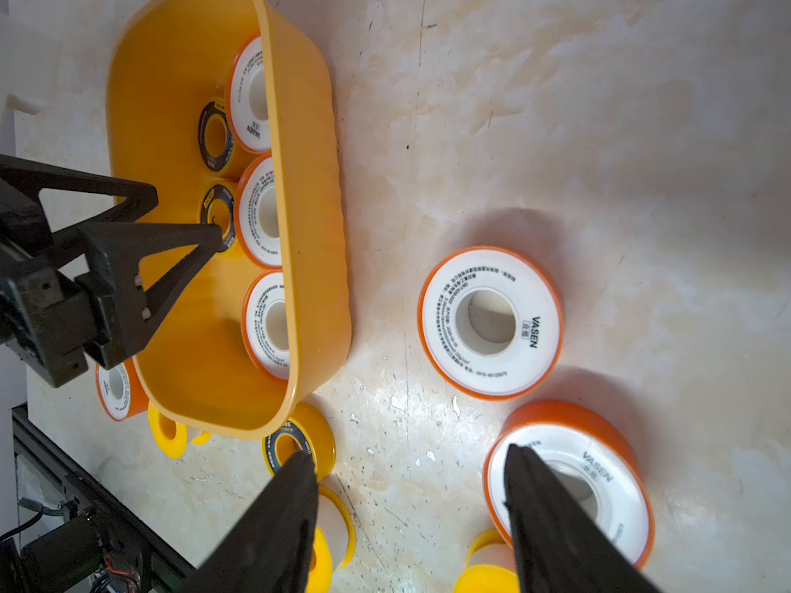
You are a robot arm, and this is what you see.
To grasp the roll at pixel (x=491, y=306), the gripper must open about 7 cm.
From the viewpoint of this photo, the roll at pixel (x=491, y=306) is 19 cm away.
